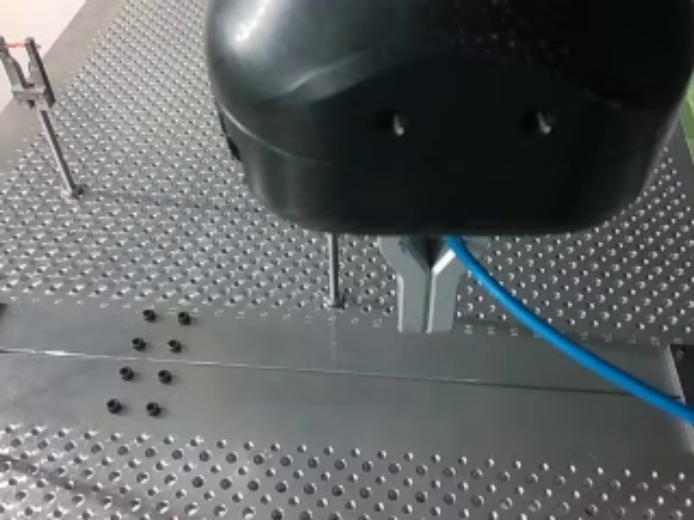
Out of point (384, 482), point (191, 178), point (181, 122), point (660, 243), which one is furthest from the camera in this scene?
point (181, 122)

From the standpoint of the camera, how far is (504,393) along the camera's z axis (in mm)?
525

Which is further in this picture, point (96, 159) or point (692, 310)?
point (96, 159)

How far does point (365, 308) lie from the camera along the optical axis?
587 mm

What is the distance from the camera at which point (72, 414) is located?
0.514 meters

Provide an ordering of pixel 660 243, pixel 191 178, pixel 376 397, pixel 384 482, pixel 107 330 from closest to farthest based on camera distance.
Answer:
pixel 384 482
pixel 376 397
pixel 107 330
pixel 660 243
pixel 191 178

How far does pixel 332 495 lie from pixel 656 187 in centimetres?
48.4

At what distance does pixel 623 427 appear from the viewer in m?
0.503

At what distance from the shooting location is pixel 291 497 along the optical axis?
18.37 inches

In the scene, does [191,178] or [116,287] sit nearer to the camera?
[116,287]

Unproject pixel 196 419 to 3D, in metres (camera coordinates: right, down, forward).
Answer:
(-0.116, 0.123, 0.510)

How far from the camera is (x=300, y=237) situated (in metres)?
0.650

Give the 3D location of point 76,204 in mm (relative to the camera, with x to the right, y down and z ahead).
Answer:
(-271, -55, 680)

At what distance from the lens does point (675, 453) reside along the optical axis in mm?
487

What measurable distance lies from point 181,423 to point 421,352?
0.658ft

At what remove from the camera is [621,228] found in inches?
25.90

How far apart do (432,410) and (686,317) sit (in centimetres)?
25.4

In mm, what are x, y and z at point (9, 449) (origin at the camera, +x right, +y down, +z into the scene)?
(-248, 140, 495)

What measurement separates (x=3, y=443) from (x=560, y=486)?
411mm

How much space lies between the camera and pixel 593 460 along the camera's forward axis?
1.587 feet

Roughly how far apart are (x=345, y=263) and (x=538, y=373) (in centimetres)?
20.3

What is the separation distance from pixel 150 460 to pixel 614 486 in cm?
33.9

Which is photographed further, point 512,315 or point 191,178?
point 191,178
